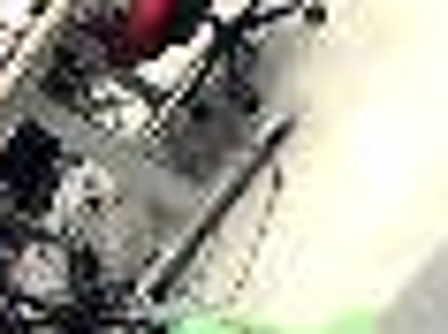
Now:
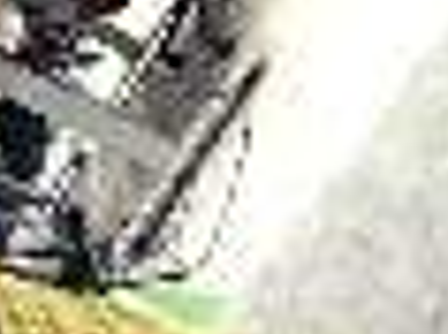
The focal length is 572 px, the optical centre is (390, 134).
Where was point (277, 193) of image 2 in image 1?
[298, 253]
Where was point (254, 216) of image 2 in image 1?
[275, 273]
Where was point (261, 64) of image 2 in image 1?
[287, 124]
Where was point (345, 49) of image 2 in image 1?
[369, 112]
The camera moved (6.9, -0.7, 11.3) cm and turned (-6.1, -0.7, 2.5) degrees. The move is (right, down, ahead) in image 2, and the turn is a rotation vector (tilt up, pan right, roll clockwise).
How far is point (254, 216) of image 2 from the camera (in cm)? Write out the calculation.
Same point in image 1: (275, 273)
Lens distortion: small
Without the rotation = (275, 273) rotated by (6.1, 0.7, -2.5) degrees = (289, 214)
Disparity in x = 289 - 254 = 35 px
Pixels from centre = 289 - 390 = -101 px
Depth = (focal length · move right - pixels from centre · move ahead) / disparity = (572 · 6.9 - (-101) · 11.3) / 35 = (3946.8 - (-1141.3)) / 35 = 5088.1 / 35 = 145.4 cm
